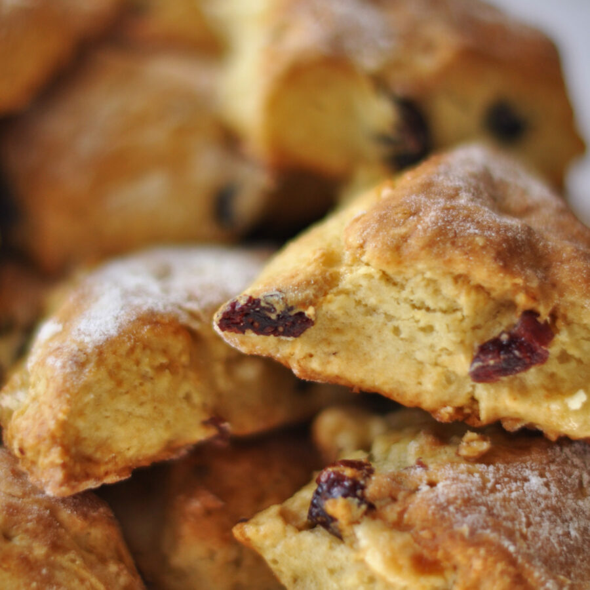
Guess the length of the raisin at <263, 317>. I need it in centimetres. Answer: The overall length of the raisin at <263, 317> works out to 1.2 centimetres.
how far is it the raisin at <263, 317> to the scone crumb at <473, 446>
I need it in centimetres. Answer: The 3D distance between the raisin at <263, 317> and the scone crumb at <473, 446> comes to 3.2 centimetres.
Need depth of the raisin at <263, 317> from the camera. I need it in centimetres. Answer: By my estimate, the raisin at <263, 317> is 12.9 centimetres from the camera.
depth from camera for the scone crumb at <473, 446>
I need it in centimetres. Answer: Measured from the camera, the scone crumb at <473, 446> is 13.0 centimetres away.
